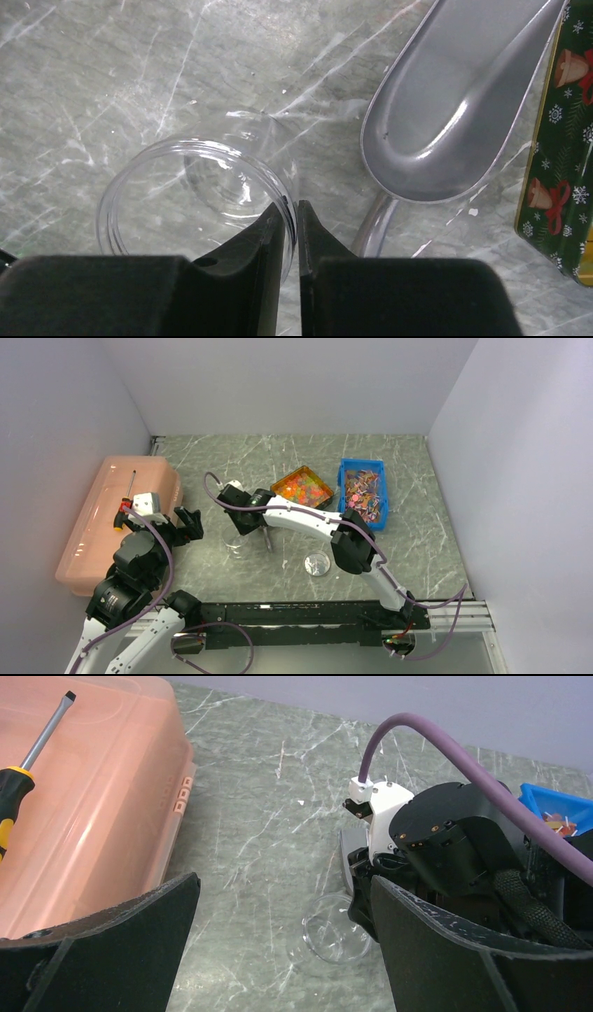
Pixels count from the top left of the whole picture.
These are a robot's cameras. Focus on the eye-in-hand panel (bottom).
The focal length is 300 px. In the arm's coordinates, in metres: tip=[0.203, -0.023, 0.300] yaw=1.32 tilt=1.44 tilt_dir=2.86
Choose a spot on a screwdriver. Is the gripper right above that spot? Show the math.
Screwdriver: pixel (28, 773)
Spot straight below the gripper: (240, 972)
Error right in the image ≈ -0.184 m
Error up in the image ≈ 0.099 m
Image right, in the arm's axes = (cos(yaw), sin(yaw)) = (cos(1.32), sin(1.32)) = (0.248, 0.969)
Image up, in the arm's axes = (-sin(yaw), cos(yaw)) = (-0.969, 0.248)
Move = error right × image right + error up × image up = -0.184 × (0.248, 0.969) + 0.099 × (-0.969, 0.248) = (-0.142, -0.154) m
Goal = tip + move = (0.203, -0.023) + (-0.142, -0.154) = (0.061, -0.177) m
Length of the move = √((-0.142)² + (-0.154)²) = 0.209 m
Lined up (within 0.02 m)? 0.209 ≥ 0.02, so no
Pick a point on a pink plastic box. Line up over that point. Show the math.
Pink plastic box: pixel (91, 815)
Spot straight below the gripper: (240, 972)
Error right in the image ≈ -0.142 m
Error up in the image ≈ 0.082 m
Image right, in the arm's axes = (cos(yaw), sin(yaw)) = (cos(1.32), sin(1.32)) = (0.248, 0.969)
Image up, in the arm's axes = (-sin(yaw), cos(yaw)) = (-0.969, 0.248)
Move = error right × image right + error up × image up = -0.142 × (0.248, 0.969) + 0.082 × (-0.969, 0.248) = (-0.115, -0.117) m
Goal = tip + move = (0.203, -0.023) + (-0.115, -0.117) = (0.088, -0.140) m
Length of the move = √((-0.115)² + (-0.117)²) = 0.164 m
Lined up before moving (within 0.02 m)? 0.164 ≥ 0.02, so no
